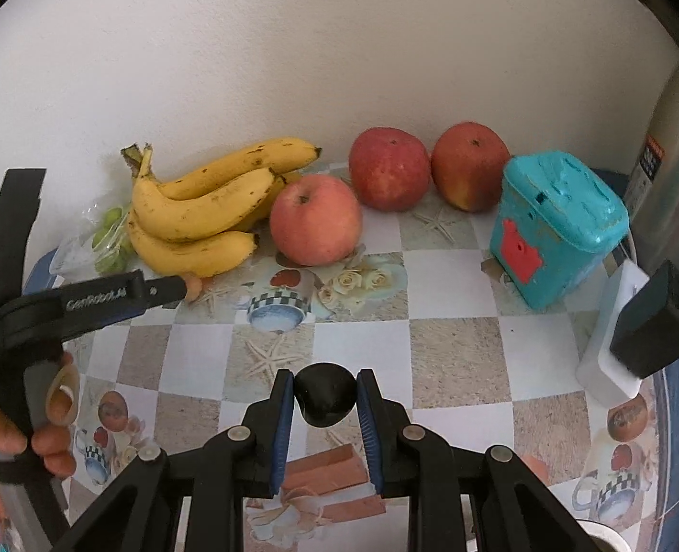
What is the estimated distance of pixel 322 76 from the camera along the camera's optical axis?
0.241 m

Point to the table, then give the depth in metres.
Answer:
(457,347), 0.179 metres

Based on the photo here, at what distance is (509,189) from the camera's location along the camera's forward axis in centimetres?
15.8

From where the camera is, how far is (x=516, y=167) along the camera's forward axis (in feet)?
0.490

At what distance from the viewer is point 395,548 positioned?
0.113 m

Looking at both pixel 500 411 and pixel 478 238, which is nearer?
pixel 500 411

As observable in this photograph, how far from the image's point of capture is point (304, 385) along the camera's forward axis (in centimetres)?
11.0

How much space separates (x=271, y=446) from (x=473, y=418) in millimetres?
135

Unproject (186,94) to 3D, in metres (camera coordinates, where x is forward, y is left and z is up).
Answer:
(0.246, 0.162, 0.205)

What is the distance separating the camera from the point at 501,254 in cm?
19.8

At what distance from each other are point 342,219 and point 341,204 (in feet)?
0.034

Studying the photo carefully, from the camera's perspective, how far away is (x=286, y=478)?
14.9 cm

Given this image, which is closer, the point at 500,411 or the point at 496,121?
the point at 500,411

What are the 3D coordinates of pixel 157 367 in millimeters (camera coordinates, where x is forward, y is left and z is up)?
(210, 158, -77)

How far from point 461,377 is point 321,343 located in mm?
98

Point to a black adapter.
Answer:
(633,337)

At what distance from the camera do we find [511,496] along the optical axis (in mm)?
46

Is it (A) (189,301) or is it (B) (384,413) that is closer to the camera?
(B) (384,413)

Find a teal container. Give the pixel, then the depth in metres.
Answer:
(557, 227), 0.128 metres

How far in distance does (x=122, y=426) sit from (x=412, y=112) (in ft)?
1.352
